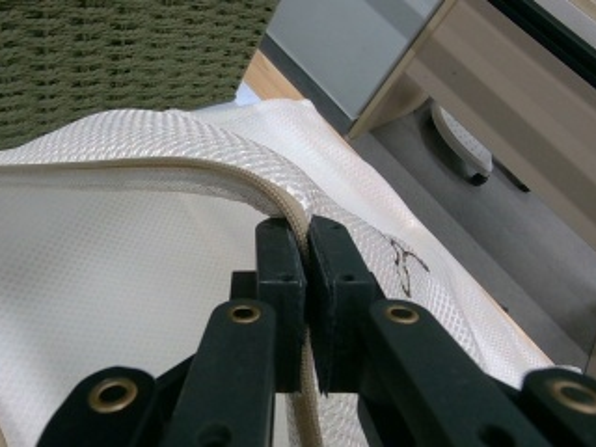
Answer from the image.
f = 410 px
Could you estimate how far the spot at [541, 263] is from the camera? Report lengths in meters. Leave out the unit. 1.685
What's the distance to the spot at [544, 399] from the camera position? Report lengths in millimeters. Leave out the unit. 58
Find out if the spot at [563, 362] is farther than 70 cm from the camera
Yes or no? Yes.
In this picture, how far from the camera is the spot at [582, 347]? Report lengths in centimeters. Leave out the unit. 149.4
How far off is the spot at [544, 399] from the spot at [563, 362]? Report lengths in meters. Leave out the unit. 1.646
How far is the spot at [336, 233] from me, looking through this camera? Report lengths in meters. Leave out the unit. 0.101
